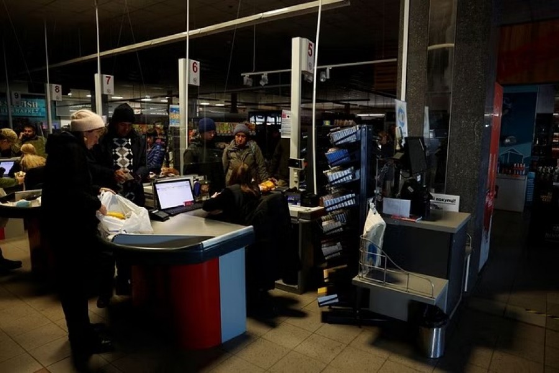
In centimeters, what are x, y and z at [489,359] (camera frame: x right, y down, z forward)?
(141, 116, 257)

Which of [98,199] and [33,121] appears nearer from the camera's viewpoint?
[98,199]

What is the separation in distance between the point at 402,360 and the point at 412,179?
1251 mm

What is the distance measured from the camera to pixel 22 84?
12336mm

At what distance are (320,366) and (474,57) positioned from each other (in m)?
2.75

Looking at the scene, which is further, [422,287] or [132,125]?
[132,125]

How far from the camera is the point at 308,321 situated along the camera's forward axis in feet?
9.95

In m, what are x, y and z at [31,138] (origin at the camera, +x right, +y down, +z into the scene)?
(-3.85, -0.74, 5.96)

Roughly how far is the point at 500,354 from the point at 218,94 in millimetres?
14488

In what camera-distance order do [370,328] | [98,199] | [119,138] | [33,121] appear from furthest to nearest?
[33,121]
[119,138]
[370,328]
[98,199]

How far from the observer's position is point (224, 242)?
8.09 feet

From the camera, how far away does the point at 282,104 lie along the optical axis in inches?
628

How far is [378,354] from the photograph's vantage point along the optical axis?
8.55 feet

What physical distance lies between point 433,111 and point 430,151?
36 cm

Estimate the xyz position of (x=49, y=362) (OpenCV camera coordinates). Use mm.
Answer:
(-1482, 1130, 2473)

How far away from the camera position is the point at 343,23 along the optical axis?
721cm

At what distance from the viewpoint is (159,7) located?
6.41m

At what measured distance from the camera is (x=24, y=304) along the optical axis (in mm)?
3246

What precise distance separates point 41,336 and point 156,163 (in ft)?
9.83

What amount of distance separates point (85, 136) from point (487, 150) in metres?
3.35

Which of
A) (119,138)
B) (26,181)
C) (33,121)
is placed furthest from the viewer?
(33,121)

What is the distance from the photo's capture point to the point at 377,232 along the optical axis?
2525 millimetres

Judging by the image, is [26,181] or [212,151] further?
[212,151]
